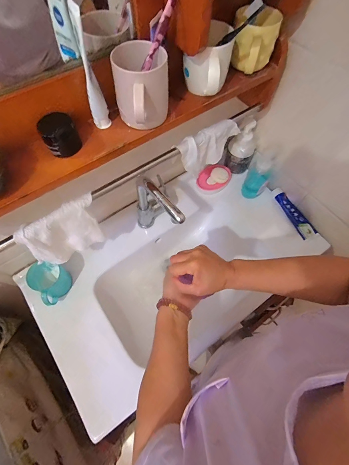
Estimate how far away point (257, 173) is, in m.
0.724
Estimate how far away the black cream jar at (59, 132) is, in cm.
40.1
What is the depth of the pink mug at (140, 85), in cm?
39.9
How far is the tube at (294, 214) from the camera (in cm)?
77.6
